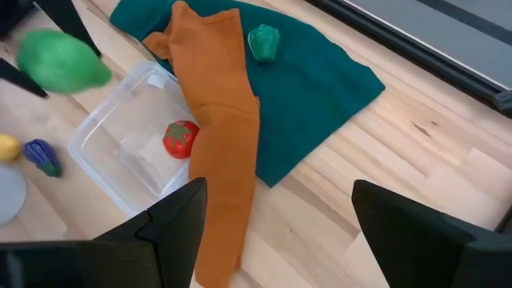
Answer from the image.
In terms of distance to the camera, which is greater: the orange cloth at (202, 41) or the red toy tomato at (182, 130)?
The orange cloth sits farther back.
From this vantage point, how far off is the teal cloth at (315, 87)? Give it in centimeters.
39.3 cm or so.
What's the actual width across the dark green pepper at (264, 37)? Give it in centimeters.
Around 4.6 cm, I'd say.
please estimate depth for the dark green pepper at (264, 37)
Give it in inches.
About 15.2 in.
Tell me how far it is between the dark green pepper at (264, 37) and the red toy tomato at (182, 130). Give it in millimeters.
Somewhere around 185 mm.
